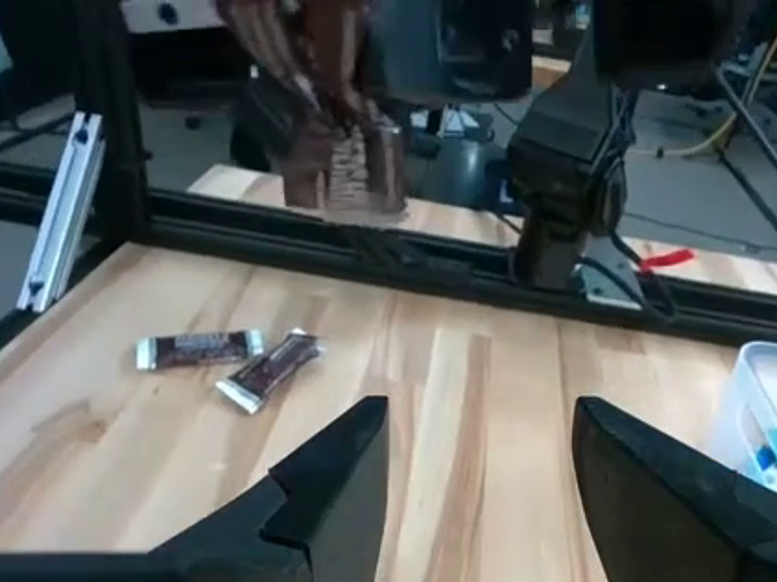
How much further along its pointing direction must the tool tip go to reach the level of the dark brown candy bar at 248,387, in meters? around 0.241 m
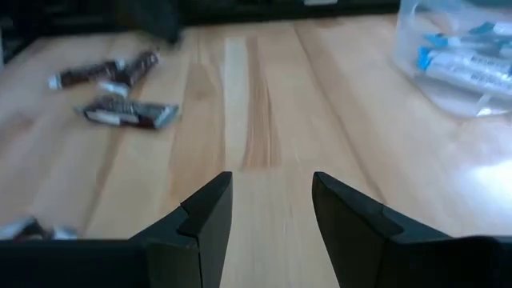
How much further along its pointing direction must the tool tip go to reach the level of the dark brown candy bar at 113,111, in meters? around 0.130 m
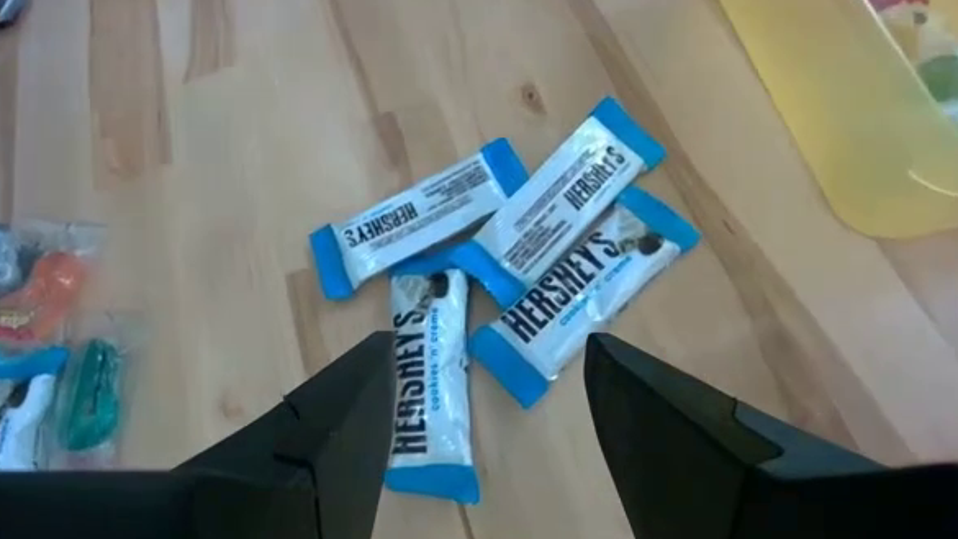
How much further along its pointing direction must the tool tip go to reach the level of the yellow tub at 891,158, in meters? around 0.067 m
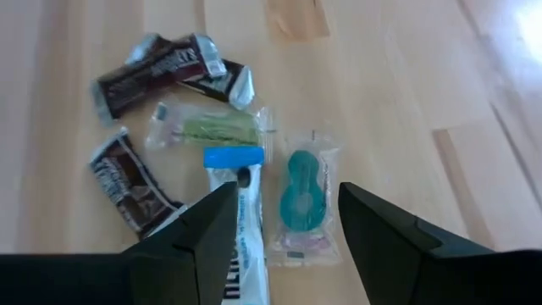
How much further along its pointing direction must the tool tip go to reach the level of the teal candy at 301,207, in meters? around 0.031 m
